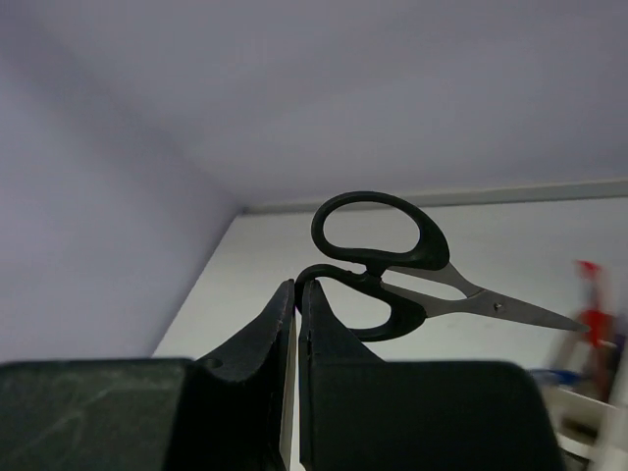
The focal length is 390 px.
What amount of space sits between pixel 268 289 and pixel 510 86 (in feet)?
1.68

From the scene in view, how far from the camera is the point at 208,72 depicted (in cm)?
63.1

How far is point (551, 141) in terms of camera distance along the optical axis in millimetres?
470

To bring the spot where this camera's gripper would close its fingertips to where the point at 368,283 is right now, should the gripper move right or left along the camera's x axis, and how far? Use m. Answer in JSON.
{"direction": "right", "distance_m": 0.025}

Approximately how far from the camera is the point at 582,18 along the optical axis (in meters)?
0.35

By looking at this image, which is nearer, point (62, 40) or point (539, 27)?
point (539, 27)

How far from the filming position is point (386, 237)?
2.090 feet

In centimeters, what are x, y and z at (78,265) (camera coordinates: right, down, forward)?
(-48.0, 5.5, 77.8)

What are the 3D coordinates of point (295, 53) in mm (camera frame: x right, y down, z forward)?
(-27, -250, 522)

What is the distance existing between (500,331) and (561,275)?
9.3 cm

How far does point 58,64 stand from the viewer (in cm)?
74.1

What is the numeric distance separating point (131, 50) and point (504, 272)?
2.268 ft

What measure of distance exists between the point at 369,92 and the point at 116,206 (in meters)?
0.59

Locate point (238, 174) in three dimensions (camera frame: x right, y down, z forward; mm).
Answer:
(-177, -148, 894)

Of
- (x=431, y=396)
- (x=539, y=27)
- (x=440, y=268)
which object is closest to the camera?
(x=431, y=396)

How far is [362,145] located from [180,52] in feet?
1.08

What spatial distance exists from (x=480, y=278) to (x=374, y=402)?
1.657 feet

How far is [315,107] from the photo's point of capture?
1.962ft

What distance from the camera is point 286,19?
0.48 metres

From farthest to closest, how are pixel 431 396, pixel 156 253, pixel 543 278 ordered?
pixel 156 253 > pixel 543 278 > pixel 431 396

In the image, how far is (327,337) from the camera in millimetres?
90

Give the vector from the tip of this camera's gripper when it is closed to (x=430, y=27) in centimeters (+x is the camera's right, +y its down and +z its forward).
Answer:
(12.8, -24.6, 26.4)

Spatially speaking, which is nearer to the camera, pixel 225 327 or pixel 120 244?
pixel 225 327

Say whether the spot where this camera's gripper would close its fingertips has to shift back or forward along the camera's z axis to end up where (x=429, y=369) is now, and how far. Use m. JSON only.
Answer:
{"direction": "back", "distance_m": 0.116}

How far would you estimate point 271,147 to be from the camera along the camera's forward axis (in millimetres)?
744

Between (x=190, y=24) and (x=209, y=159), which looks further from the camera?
(x=209, y=159)

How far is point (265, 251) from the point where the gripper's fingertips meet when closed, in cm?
68.6
